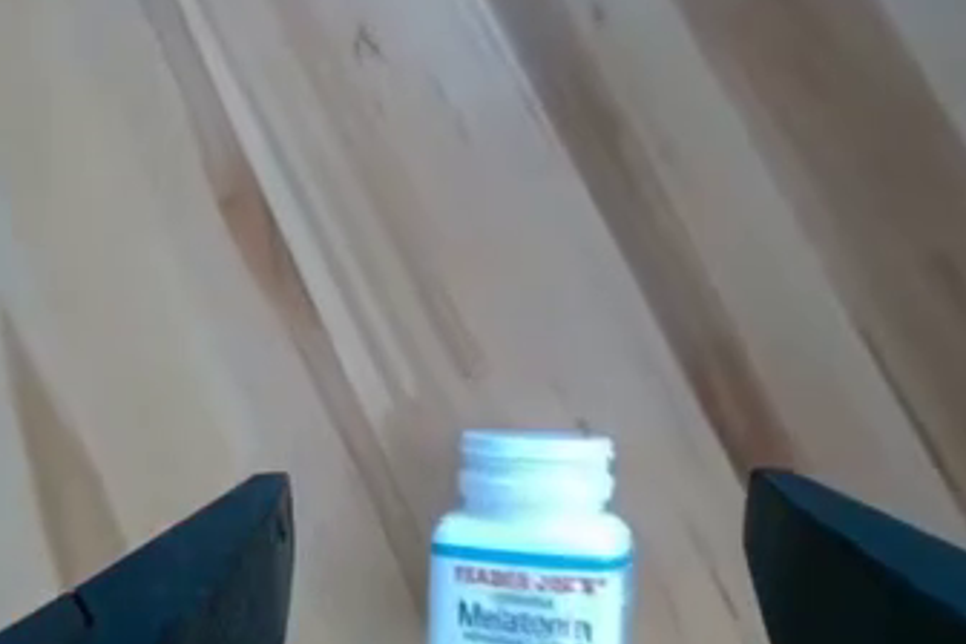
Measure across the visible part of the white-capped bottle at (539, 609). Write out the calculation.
Actual size ≈ 4.7 cm
Endpoints: (429, 607), (628, 612)
Size in pixels = sqrt((628 - 429)^2 + (612 - 607)^2) = 199 px
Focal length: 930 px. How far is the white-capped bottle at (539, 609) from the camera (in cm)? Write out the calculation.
Depth = focal length * actual size / size in pixels = 930 * 4.7 / 199 = 22.0 cm
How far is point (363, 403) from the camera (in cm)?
27.6
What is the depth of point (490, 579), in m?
0.221
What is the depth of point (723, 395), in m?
0.246
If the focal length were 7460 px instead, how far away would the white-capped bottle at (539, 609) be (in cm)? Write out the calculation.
Depth = focal length * actual size / size in pixels = 7460 * 4.7 / 199 = 176.2 cm
